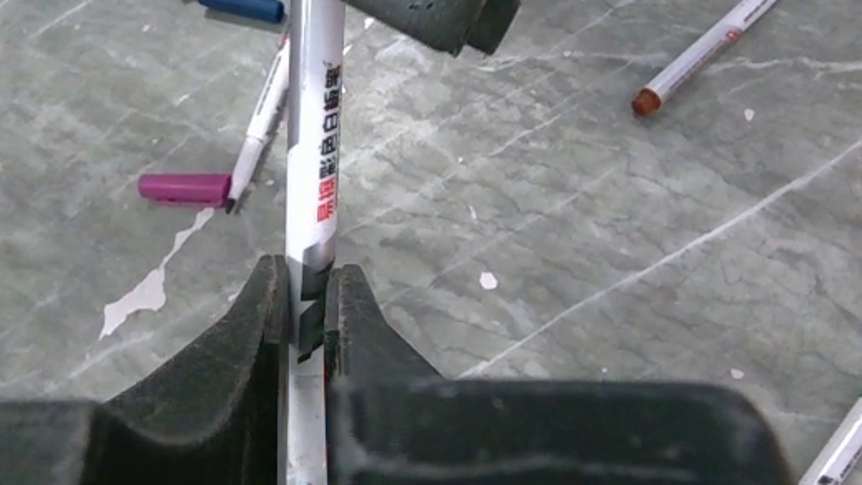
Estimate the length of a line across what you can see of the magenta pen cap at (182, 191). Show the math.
Real size ≈ 4.2 cm
Edge pixels: (138, 191), (228, 191)
Apparent size = 228 - 138 = 90 px
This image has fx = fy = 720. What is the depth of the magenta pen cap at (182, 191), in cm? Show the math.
Depth = focal length × real size / apparent size = 720 × 4.2 / 90 = 33.6 cm
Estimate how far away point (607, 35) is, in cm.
32.3
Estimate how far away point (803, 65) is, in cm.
30.5
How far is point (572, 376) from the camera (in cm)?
27.9
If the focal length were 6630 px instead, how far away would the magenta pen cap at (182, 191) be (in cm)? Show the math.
Depth = focal length × real size / apparent size = 6630 × 4.2 / 90 = 309.4 cm
